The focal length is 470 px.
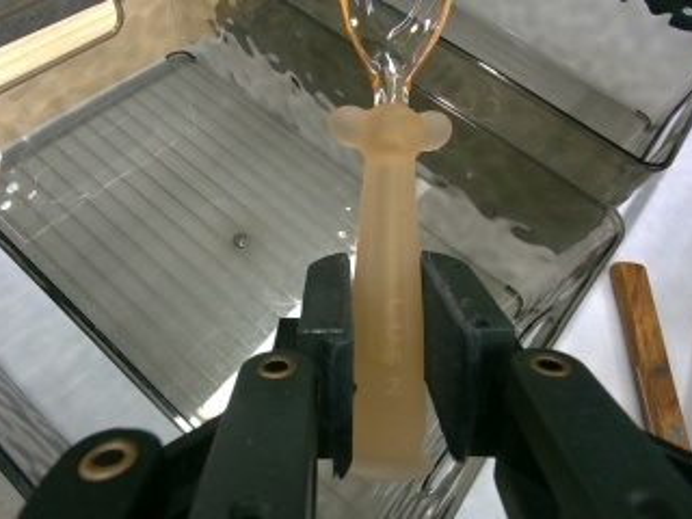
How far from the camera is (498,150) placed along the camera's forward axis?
7.43 inches

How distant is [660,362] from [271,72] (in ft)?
0.81

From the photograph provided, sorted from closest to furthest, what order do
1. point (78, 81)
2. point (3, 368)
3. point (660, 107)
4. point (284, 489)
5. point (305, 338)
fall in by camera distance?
point (284, 489) → point (305, 338) → point (3, 368) → point (78, 81) → point (660, 107)

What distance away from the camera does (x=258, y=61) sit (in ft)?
0.85

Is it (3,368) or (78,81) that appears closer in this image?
(3,368)

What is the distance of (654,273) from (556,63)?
165mm

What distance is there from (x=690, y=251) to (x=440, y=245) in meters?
0.15

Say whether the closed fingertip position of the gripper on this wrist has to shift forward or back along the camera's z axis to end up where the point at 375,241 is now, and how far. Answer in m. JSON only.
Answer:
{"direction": "back", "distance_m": 0.030}

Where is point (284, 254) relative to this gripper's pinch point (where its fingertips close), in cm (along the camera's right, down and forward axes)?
(-4.0, -1.0, 12.0)

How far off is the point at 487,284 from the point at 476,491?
0.10 metres

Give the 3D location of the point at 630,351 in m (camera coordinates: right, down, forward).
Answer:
(0.139, 0.045, 0.229)

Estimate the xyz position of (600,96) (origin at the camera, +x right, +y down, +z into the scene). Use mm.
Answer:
(175, -113, 321)

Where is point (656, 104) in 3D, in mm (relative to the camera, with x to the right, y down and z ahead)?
(205, -102, 307)

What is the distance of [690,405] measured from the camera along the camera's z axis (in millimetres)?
223

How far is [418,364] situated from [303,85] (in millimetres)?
199

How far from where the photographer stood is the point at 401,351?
0.08 m

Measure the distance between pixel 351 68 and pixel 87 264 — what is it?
0.15 metres

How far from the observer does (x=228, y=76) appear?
0.29 metres

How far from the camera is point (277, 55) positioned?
24.4 centimetres

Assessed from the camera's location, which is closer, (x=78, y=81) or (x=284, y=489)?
(x=284, y=489)

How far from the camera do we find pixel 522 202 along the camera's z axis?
0.648 feet

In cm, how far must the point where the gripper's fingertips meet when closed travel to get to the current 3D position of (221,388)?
11.6

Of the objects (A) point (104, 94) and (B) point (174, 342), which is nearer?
(B) point (174, 342)

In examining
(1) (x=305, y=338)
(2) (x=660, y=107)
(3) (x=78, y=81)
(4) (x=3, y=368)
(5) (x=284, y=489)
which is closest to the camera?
(5) (x=284, y=489)

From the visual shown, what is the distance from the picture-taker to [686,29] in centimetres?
27.2

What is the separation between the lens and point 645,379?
8.49 inches

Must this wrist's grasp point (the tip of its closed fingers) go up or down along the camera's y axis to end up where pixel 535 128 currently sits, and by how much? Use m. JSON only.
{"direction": "up", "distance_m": 0.065}
